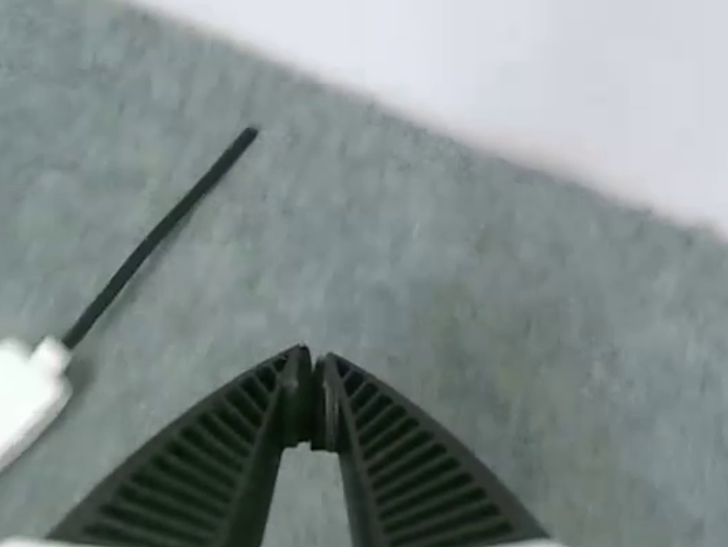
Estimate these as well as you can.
Q: The spot at pixel (665, 13) is how far from the camera? Measure in mm. Roughly is fine.
A: 228
Q: How far is the spot at pixel (691, 499) located from the spot at pixel (580, 0)? Measure in mm. Roughly is fine.
A: 213
Q: Which one is deeper in the image, the spot at pixel (691, 499) or the spot at pixel (33, 426)?
A: spot at pixel (691, 499)
Q: The spot at pixel (430, 165) vs the spot at pixel (580, 0): is the first one nearer the camera?
A: no
Q: Checking: how far is the spot at pixel (725, 50) from my camera right now? Measure in mm. Roughly is fine.
A: 235
